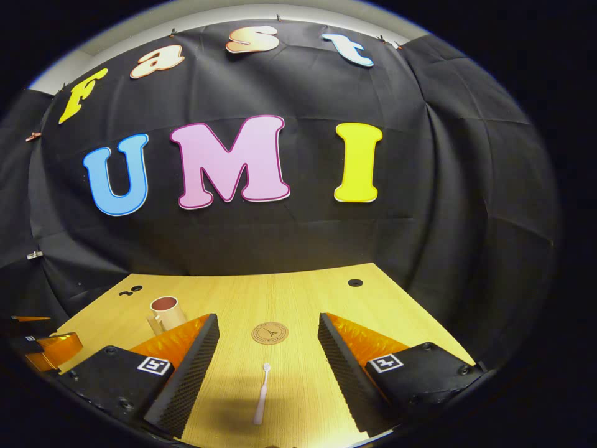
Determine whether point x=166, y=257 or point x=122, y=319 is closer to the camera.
point x=122, y=319
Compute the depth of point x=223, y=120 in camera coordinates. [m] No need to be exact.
0.50 meters
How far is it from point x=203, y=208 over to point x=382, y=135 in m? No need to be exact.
0.69 meters
